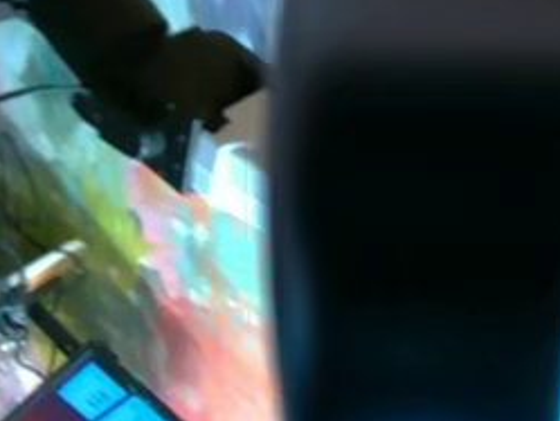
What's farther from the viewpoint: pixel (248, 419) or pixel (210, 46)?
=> Pixel (248, 419)
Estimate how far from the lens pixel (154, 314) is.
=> About 177 cm
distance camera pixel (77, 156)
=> About 169 cm
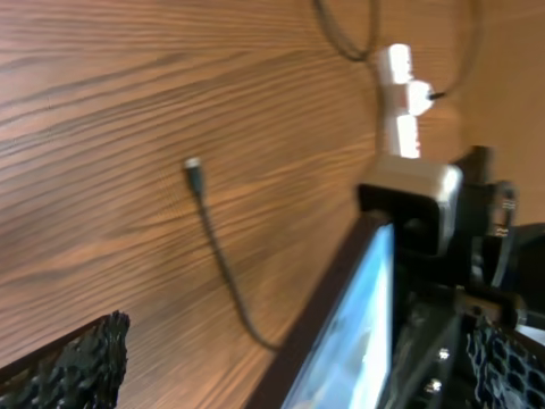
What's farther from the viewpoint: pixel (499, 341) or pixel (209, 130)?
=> Pixel (209, 130)
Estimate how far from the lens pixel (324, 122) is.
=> About 45 cm
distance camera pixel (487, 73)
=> About 79 cm
